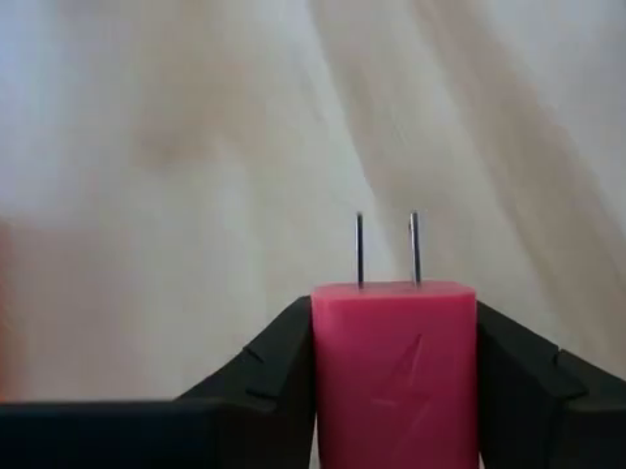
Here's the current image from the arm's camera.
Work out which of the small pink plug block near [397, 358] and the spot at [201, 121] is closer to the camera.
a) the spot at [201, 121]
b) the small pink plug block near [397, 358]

b

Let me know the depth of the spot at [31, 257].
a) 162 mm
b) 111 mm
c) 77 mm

a

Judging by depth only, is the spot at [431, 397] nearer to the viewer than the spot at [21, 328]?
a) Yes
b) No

a

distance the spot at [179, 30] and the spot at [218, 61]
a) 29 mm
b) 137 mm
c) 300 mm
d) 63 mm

a

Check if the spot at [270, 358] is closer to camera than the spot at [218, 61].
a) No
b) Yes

b

